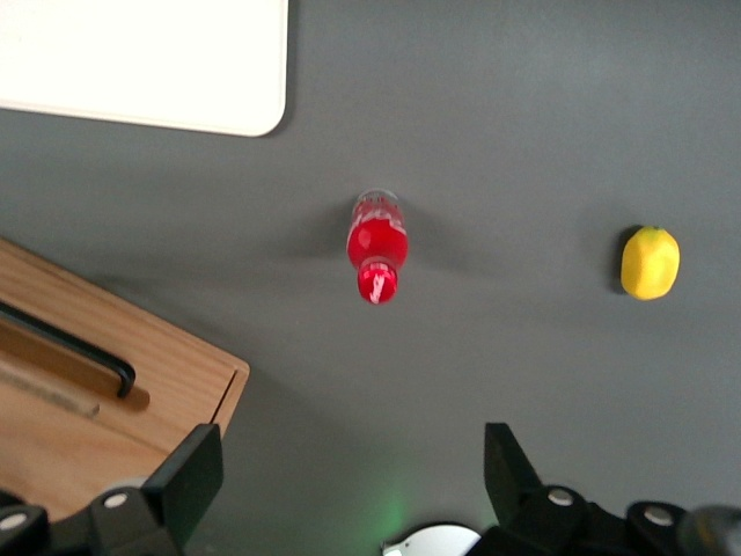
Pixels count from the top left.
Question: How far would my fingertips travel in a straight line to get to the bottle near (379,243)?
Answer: The straight-line distance between the gripper tips and the bottle near (379,243) is 20.6 cm.

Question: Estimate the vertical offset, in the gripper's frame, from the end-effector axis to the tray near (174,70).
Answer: In the gripper frame, the vertical correction needed to align with the tray near (174,70) is 21.2 cm up.

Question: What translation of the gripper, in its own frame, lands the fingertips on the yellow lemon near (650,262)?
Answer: Measured from the fingertips in the tool frame, the yellow lemon near (650,262) lies 29.0 cm right, 3.1 cm up and 30.8 cm forward.

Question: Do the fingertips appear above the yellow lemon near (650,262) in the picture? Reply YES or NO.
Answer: NO.

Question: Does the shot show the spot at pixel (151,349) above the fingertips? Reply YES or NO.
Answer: YES.

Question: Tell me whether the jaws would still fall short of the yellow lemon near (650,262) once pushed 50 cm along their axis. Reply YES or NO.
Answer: NO

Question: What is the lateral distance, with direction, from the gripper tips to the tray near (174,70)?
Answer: Measured sideways from the fingers, the position of the tray near (174,70) is 17.8 cm left.

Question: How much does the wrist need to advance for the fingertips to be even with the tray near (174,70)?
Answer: Projected onto the approach axis, the distance from the fingertips to the tray near (174,70) comes to 28.3 cm.

